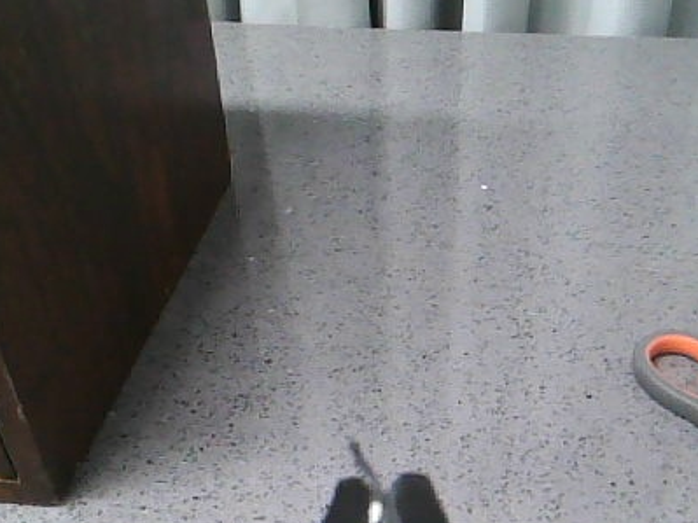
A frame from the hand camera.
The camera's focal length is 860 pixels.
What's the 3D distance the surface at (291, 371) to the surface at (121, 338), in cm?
about 7.7 cm
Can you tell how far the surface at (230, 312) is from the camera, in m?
about 0.431 m
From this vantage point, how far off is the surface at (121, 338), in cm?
about 38.4 cm
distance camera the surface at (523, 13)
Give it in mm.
about 711 mm
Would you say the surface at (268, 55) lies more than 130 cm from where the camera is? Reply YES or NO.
NO
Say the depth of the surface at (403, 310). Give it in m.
about 0.428 m
